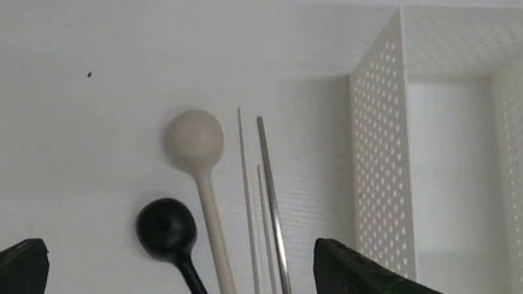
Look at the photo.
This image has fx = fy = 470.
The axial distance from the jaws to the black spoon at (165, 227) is 5 in.
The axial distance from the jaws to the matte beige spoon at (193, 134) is 7 in.
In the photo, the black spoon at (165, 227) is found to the left of the gripper.
